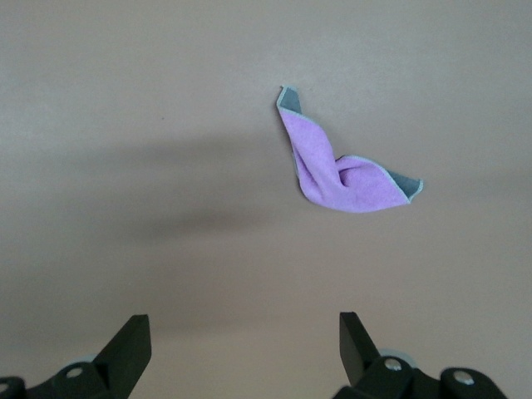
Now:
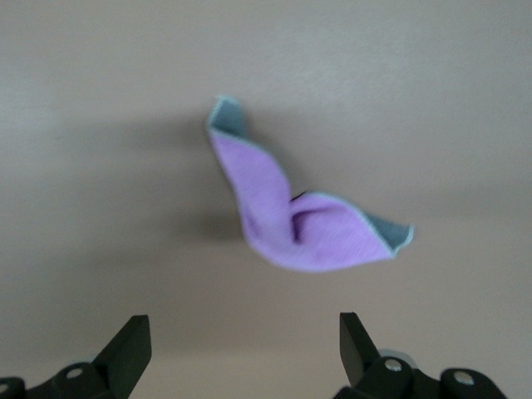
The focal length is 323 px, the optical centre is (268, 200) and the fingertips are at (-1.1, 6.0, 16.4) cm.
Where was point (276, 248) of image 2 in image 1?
[329, 190]
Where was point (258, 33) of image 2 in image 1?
[310, 40]
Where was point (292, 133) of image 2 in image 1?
[335, 111]
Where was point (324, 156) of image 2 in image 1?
[358, 128]
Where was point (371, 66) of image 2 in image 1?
[390, 63]
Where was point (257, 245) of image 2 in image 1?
[312, 193]
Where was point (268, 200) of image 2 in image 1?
[322, 157]
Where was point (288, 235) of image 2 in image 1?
[338, 181]
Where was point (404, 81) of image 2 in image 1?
[413, 72]
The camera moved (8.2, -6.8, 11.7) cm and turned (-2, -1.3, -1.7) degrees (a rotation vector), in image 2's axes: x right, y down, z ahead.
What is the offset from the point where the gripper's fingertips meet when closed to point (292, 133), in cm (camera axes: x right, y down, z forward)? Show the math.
Match in image 1: (335, 111)
Lens distortion: small
With the camera's turn undone = (335, 111) rotated by (2, 1.3, 1.7) degrees = (346, 100)
Shift in x = 346 - 292 = 54 px
Pixels from centre = 346 - 268 = 78 px
Depth = (focal length * move right - pixels from centre * move ahead) / shift = (323 * 8.2 - 78 * 11.7) / 54 = (2648.6 - 912.6) / 54 = 1736 / 54 = 32.1 cm
Right of the camera = (x - centre x) * depth / focal length = (292 - 268) * 32.1 / 323 = 2.4 cm
Down from the camera = (y - centre y) * depth / focal length = (133 - 200) * 32.1 / 323 = -6.7 cm
Offset = (right, down, depth) - fingertips = (2.4, -6.7, 32.1) - (-1.1, 6.0, 16.4) = (3.5, -12.7, 15.7) cm
If I closed now, would that point be between the fingertips? no
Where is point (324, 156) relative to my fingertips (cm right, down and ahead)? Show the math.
Match in image 1: (358, 128)
Lens distortion: small
With the camera's turn undone = (358, 128) rotated by (2, 1.3, 1.7) degrees = (369, 118)
Shift in x = 369 - 324 = 45 px
Pixels from centre = 369 - 268 = 101 px
Depth = (focal length * move right - pixels from centre * move ahead) / shift = (323 * 8.2 - 101 * 11.7) / 45 = (2648.6 - 1181.7) / 45 = 1466.9 / 45 = 32.6 cm
Right of the camera = (x - centre x) * depth / focal length = (324 - 268) * 32.6 / 323 = 5.7 cm
Down from the camera = (y - centre y) * depth / focal length = (156 - 200) * 32.6 / 323 = -4.4 cm
Offset = (right, down, depth) - fingertips = (5.7, -4.4, 32.6) - (-1.1, 6.0, 16.4) = (6.8, -10.4, 16.2) cm
If I closed now, would that point be between the fingertips? no
